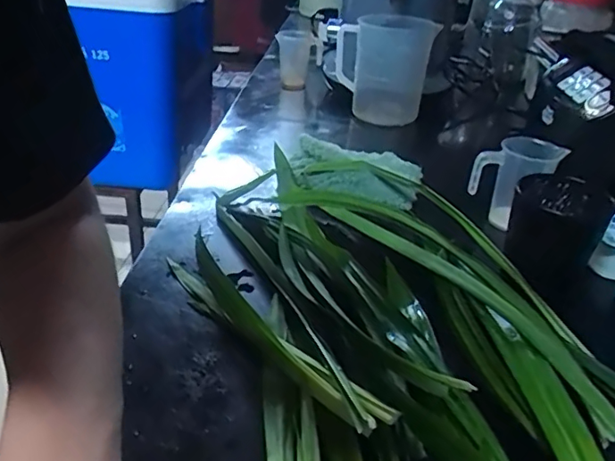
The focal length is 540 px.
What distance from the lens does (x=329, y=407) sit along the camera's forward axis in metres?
0.33

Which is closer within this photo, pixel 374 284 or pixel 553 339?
pixel 553 339

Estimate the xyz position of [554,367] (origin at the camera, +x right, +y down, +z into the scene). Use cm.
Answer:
(16.1, 9.0, 35.7)

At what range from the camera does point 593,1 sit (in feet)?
2.64

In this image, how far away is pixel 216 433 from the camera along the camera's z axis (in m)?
0.33

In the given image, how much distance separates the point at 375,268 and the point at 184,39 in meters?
1.11

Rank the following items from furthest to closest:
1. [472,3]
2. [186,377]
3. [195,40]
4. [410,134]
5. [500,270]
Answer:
[195,40] → [472,3] → [410,134] → [500,270] → [186,377]

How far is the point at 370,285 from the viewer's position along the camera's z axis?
442mm

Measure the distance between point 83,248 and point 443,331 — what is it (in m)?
0.27

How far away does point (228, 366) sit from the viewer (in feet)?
1.23

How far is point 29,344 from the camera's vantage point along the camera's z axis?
309 millimetres

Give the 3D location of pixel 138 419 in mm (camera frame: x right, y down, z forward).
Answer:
(-105, 117, 336)

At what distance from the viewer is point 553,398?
13.14 inches

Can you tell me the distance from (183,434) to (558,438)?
0.22 m

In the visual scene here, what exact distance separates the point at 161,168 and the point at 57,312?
1.06 meters

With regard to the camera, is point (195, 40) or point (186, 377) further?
point (195, 40)

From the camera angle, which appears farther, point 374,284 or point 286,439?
point 374,284

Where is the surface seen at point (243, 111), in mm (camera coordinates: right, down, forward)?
(-95, -178, 805)

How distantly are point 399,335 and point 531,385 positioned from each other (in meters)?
0.09

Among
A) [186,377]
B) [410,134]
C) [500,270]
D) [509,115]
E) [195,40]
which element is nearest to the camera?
[186,377]

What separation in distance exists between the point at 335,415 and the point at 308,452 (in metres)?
0.03

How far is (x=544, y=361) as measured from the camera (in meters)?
0.36

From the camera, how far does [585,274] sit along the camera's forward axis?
51.0 centimetres
